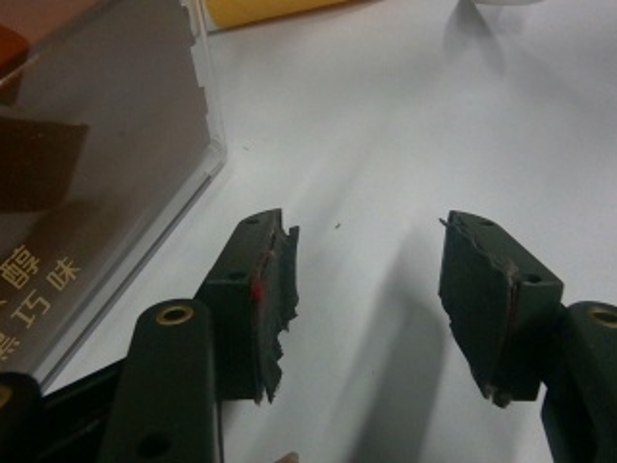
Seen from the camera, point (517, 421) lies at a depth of 9.9 cm.
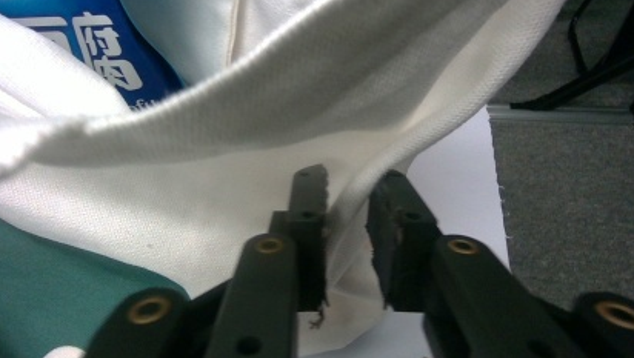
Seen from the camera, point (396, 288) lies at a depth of 7.4 cm.
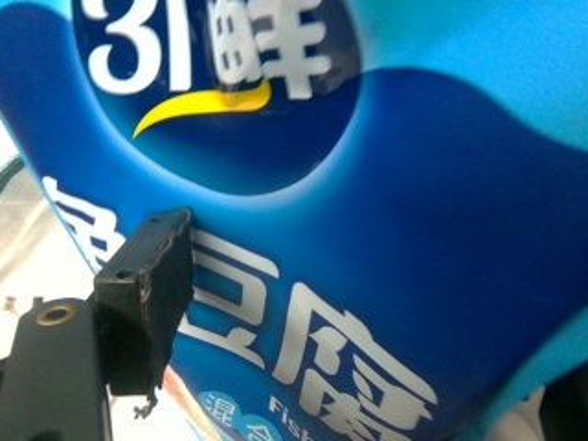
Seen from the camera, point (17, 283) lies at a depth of 19.8 cm.
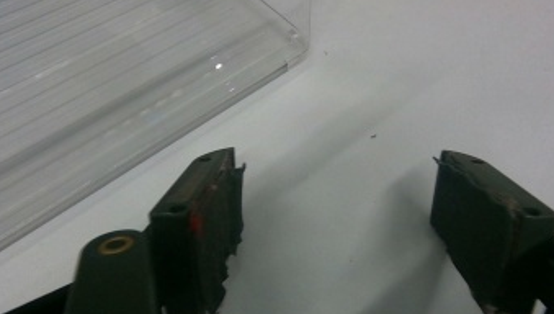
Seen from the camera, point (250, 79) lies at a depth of 13.2 cm.
